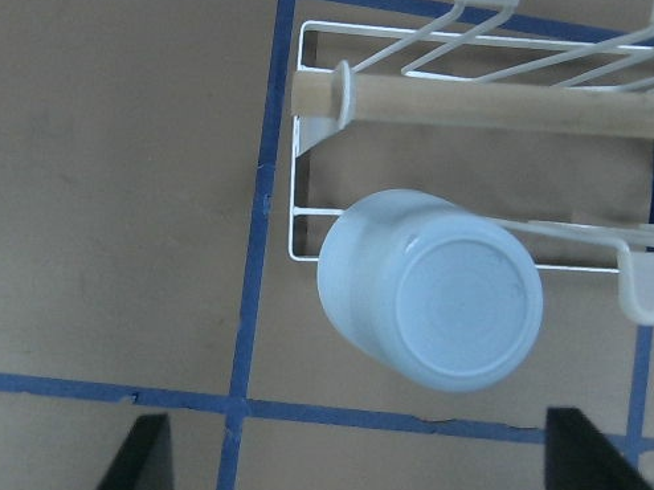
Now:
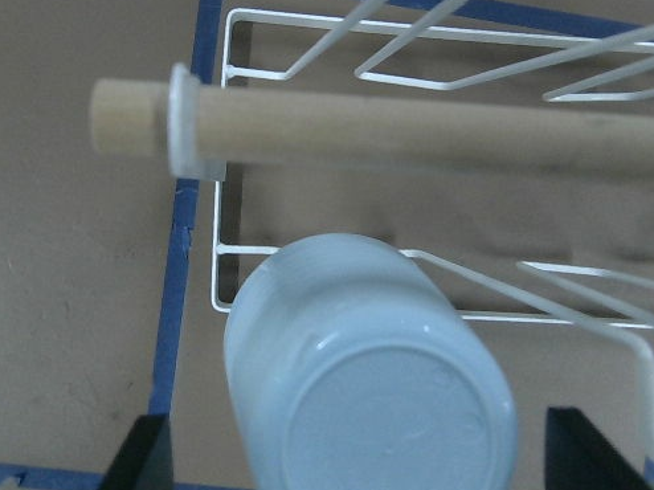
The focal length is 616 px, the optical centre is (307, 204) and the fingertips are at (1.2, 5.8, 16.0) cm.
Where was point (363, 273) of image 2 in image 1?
[435, 203]
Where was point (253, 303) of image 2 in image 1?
[351, 231]
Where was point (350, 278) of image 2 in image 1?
[425, 206]
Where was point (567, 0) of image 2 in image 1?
[566, 13]
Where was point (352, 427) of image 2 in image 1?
[439, 292]
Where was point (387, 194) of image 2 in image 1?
[424, 167]
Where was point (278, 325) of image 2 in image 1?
[383, 234]
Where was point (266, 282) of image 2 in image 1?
[358, 218]
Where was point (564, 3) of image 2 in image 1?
[564, 15]
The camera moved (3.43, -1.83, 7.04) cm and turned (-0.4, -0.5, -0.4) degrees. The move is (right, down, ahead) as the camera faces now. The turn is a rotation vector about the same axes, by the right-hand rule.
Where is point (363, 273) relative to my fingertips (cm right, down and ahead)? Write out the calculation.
In image 1: (435, 203)
Lens distortion: small
Without the rotation = (435, 203) rotated by (0.4, 0.5, 0.4) degrees = (441, 200)
Shift in x = 441 - 363 = 78 px
Pixels from centre = 441 - 307 = 134 px
Depth = (focal length * move right - pixels from centre * move ahead) / shift = (616 * 3.43 - 134 * 7.04) / 78 = (2112.88 - 943.36) / 78 = 1169.52 / 78 = 15.0 cm
Right of the camera = (x - centre x) * depth / focal length = (363 - 307) * 15.0 / 616 = 1.4 cm
Down from the camera = (y - centre y) * depth / focal length = (273 - 204) * 15.0 / 616 = 1.7 cm
From the fingertips = (right, down, depth) - fingertips = (1.4, 1.7, 15.0) - (1.2, 5.8, 16.0) = (0.2, -4.1, -1.0) cm
Between the fingers? no
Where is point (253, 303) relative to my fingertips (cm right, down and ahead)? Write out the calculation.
In image 1: (351, 231)
Lens distortion: small
Without the rotation = (351, 231) rotated by (0.4, 0.5, 0.4) degrees = (356, 227)
Shift in x = 356 - 253 = 103 px
Pixels from centre = 356 - 307 = 49 px
Depth = (focal length * move right - pixels from centre * move ahead) / shift = (616 * 3.43 - 49 * 7.04) / 103 = (2112.88 - 344.96) / 103 = 1767.92 / 103 = 17.2 cm
Right of the camera = (x - centre x) * depth / focal length = (253 - 307) * 17.2 / 616 = -1.5 cm
Down from the camera = (y - centre y) * depth / focal length = (303 - 204) * 17.2 / 616 = 2.8 cm
From the fingertips = (right, down, depth) - fingertips = (-1.5, 2.8, 17.2) - (1.2, 5.8, 16.0) = (-2.7, -3.0, 1.2) cm
Between the fingers? no
